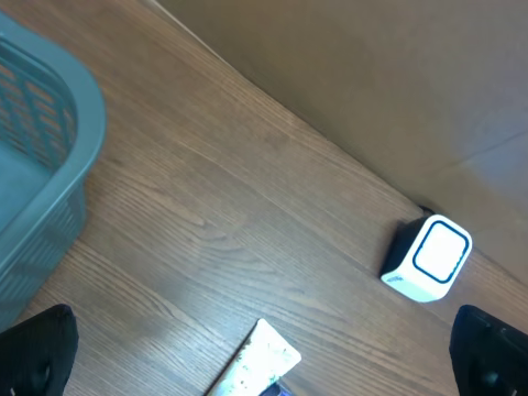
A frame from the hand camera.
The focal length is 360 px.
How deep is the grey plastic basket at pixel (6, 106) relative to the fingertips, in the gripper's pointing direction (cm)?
28.7 cm

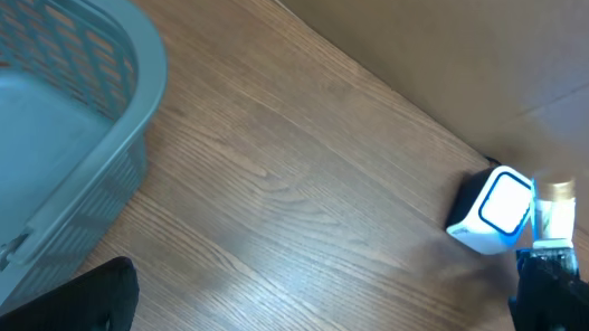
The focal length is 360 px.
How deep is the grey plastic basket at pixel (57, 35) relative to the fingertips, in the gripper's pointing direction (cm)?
25.4 cm

